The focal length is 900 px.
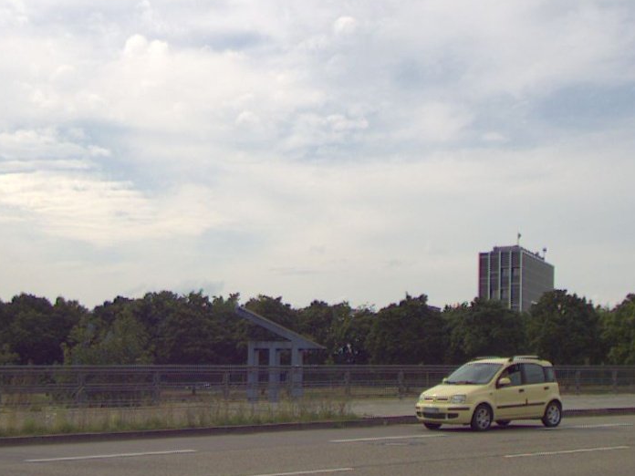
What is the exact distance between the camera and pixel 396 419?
20.9 m

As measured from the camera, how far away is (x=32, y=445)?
14.6 m

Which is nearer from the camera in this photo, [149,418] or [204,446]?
[204,446]

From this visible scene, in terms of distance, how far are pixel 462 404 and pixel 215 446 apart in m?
7.41

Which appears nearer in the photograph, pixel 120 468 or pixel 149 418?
pixel 120 468

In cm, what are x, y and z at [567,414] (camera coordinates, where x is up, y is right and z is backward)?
(-393, 563, -2129)

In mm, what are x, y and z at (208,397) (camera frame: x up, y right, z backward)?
(-3360, -2404, -19462)

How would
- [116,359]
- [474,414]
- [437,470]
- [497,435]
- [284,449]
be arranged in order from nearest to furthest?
[437,470], [284,449], [497,435], [474,414], [116,359]

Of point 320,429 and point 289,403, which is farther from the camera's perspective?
point 289,403

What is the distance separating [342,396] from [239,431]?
4766 millimetres

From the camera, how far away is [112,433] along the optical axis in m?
17.3

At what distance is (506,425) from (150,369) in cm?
930

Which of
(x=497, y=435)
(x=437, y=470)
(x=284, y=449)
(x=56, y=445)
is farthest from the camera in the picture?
(x=497, y=435)

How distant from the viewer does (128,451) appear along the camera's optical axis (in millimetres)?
13135

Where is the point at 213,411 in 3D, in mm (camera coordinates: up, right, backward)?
(-3669, -2267, -19434)

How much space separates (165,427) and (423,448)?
652cm

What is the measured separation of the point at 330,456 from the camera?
12.5 m

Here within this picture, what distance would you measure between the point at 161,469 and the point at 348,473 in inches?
92.8

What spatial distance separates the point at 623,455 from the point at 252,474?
557 centimetres

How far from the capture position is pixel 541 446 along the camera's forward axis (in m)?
14.1

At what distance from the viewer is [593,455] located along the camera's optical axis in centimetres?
1274

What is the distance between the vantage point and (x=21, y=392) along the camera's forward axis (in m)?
21.0

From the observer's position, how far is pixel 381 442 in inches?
578
